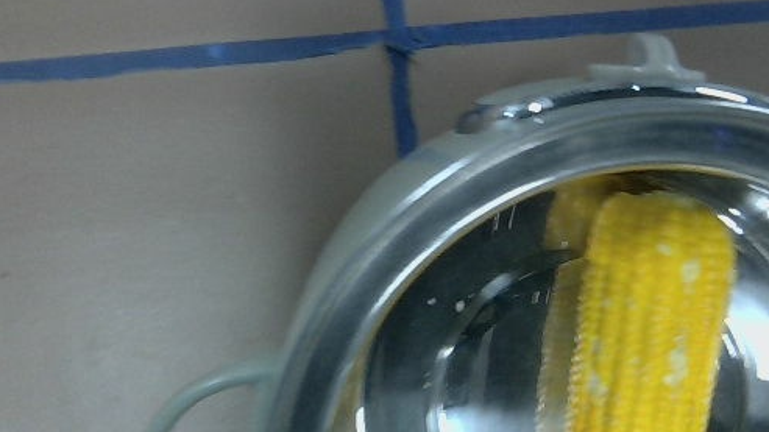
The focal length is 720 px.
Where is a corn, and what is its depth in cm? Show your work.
Position in the image: (659, 258)
Endpoints: (570, 380), (710, 401)
Span in pixels = √((710 - 570)² + (401 - 380)²) = 142 px
Real span ≈ 4.9 cm
Depth = focal length · real span / span in pixels = 720 · 4.9 / 142 = 24.8 cm
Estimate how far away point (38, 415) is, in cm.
32.6
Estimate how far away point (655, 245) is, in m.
0.25
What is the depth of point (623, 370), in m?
0.25
